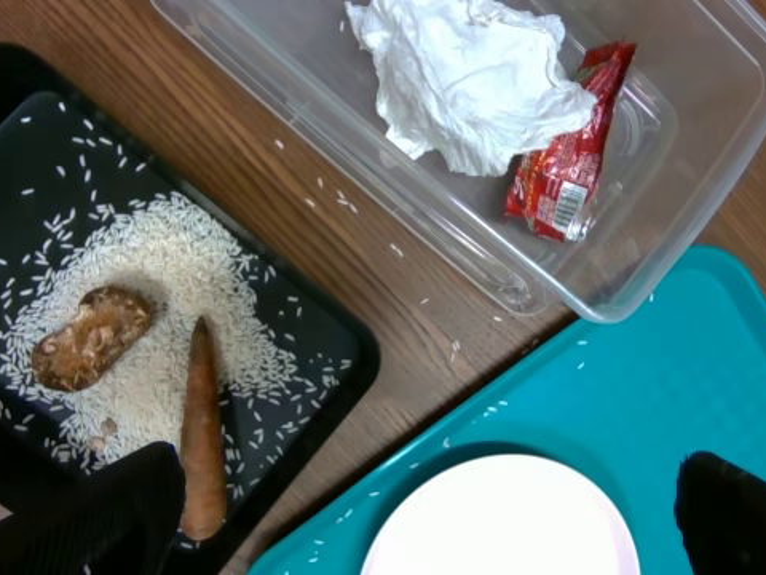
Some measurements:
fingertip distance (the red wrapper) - 270 millimeters.
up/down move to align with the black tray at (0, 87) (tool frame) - Up: 47 millimeters.
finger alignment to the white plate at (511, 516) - Right: 52 millimeters and down: 211 millimeters.
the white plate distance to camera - 340 millimeters.
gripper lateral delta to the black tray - Left: 242 millimeters.
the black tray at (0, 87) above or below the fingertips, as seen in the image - Above.
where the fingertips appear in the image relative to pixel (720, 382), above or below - Below.
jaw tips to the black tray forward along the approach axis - 237 millimeters.
